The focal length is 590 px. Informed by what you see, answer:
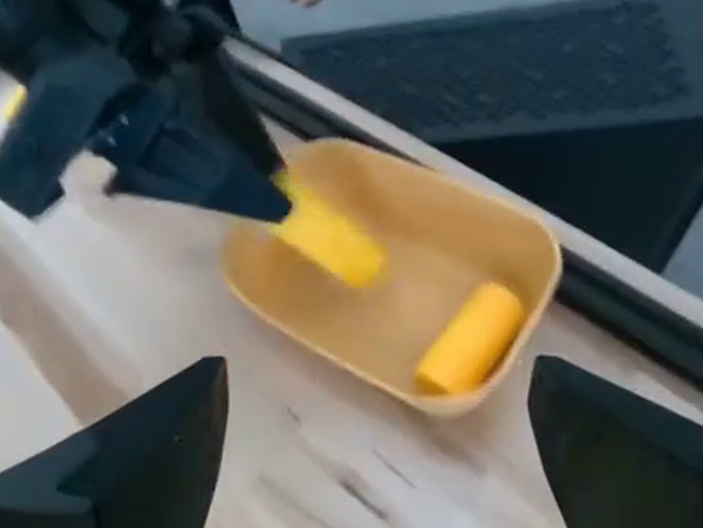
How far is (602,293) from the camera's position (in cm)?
30.8

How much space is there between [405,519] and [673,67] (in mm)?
700

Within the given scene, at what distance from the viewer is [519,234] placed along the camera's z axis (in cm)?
29.2

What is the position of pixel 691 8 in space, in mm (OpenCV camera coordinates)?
(447, -337, 798)

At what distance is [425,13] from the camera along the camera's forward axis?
1.666 metres

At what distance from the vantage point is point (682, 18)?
2.587 ft

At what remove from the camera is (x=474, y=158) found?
747 millimetres

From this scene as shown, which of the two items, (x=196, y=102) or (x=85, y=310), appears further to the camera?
(x=85, y=310)

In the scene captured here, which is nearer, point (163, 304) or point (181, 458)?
point (181, 458)

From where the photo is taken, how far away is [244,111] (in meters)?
0.291

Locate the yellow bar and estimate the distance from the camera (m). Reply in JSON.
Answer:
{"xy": [326, 243], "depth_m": 0.302}

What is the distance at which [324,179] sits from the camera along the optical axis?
13.15 inches

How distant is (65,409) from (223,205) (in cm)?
17.3

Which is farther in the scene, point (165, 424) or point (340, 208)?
point (340, 208)

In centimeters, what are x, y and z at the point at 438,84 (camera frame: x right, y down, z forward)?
(11.3, -23.6, 78.5)

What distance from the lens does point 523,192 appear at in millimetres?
803

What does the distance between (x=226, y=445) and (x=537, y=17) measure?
2.461 ft

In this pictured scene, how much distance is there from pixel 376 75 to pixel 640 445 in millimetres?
787
